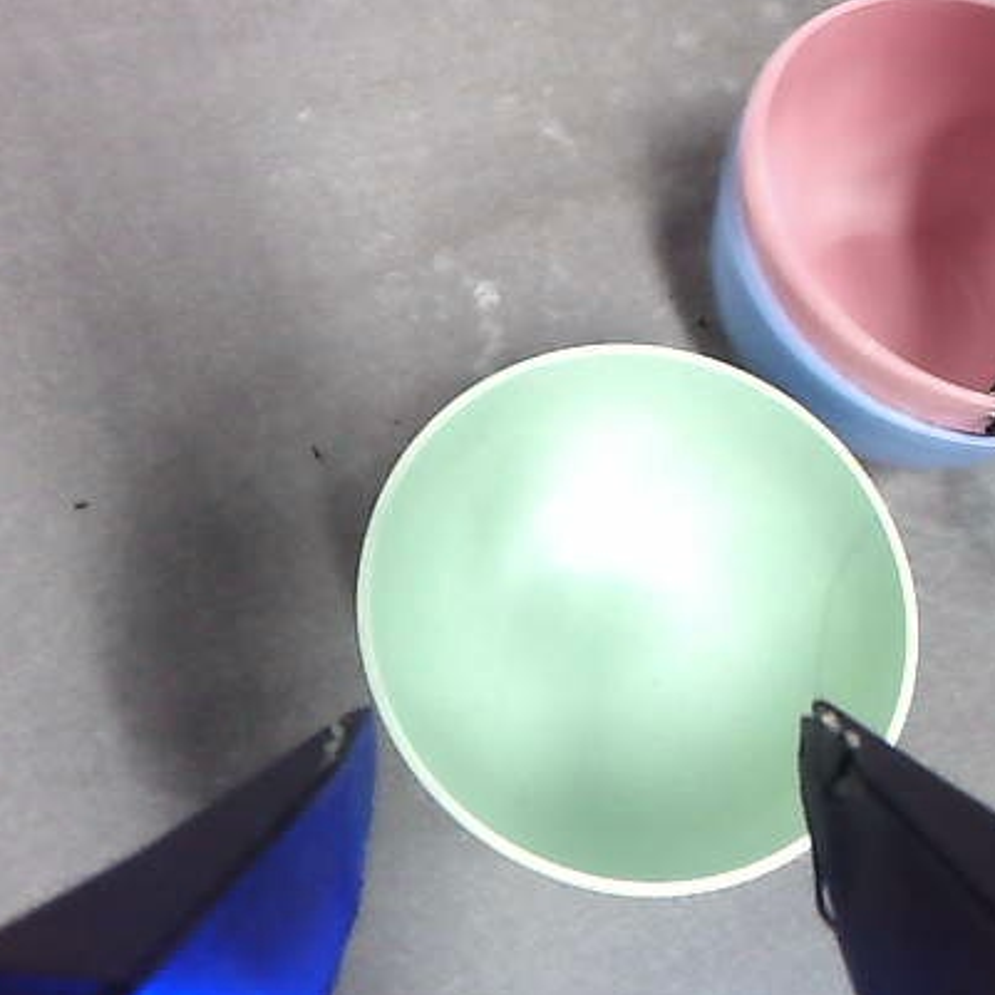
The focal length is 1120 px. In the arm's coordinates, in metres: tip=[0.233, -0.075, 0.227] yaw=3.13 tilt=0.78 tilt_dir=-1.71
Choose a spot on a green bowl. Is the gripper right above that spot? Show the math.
Green bowl: pixel (636, 616)
Going straight down, the gripper lands at: (499, 909)
Error right in the picture: about 0.041 m
Error up in the picture: about 0.088 m
Picture right, in the arm's axes = (cos(yaw), sin(yaw)) = (cos(3.13), sin(3.13)) = (-1.000, 0.012)
Picture up, in the arm's axes = (-sin(yaw), cos(yaw)) = (-0.012, -1.000)
Move = error right * picture right + error up * picture up = 0.041 * (-1.000, 0.012) + 0.088 * (-0.012, -1.000) = (-0.042, -0.088) m
New position = tip + move = (0.233, -0.075) + (-0.042, -0.088) = (0.191, -0.163) m
Length of the move = sqrt((-0.042)^2 + (-0.088)^2) = 0.098 m
Lined up (within 0.02 m)? 0.098 >= 0.02, so no
